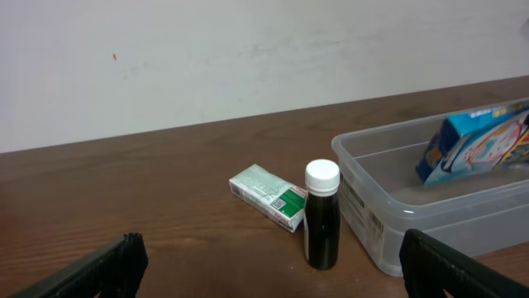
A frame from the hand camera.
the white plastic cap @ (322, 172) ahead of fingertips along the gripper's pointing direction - 12.5 centimetres
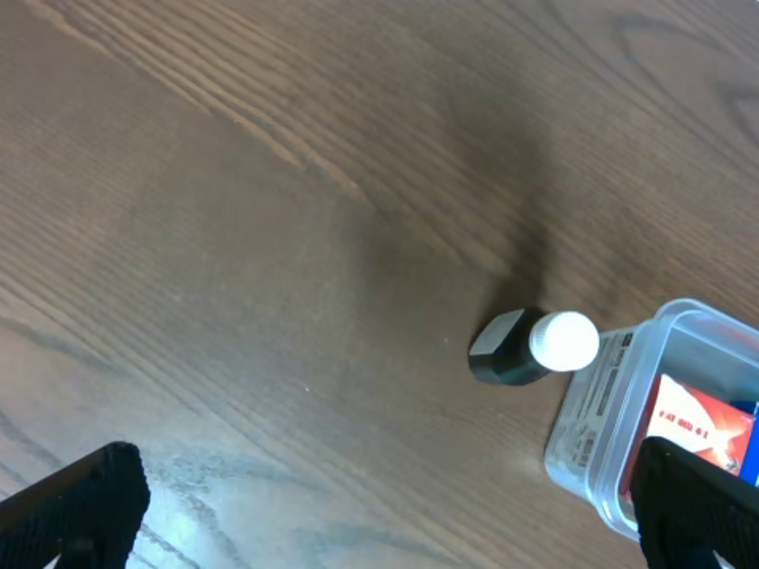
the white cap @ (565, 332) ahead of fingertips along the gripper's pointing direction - 15.0 centimetres
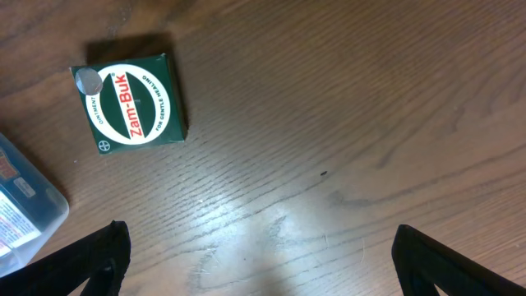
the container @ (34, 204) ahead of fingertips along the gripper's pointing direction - 9.3 centimetres
